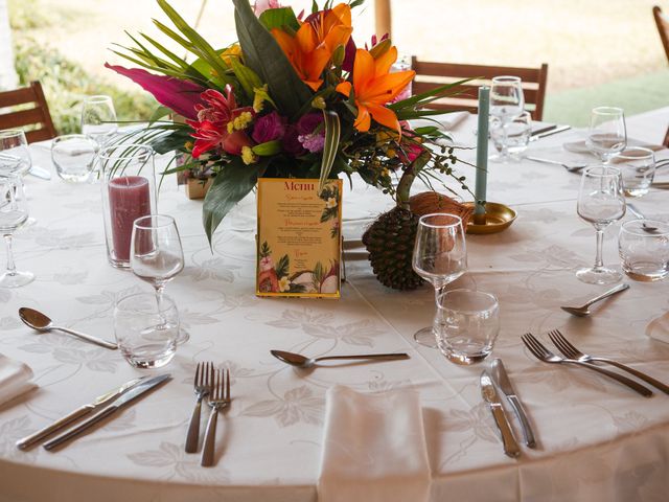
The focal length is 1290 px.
true distance the point at [599, 300] to the dinner fork at [558, 360] = 0.2 m
the dinner fork at [558, 360] observed depth = 1.7 m
farther item, the knife at [77, 414] vs the point at [378, 172] = the point at [378, 172]
the spoon at [313, 361] z-depth = 1.7 m
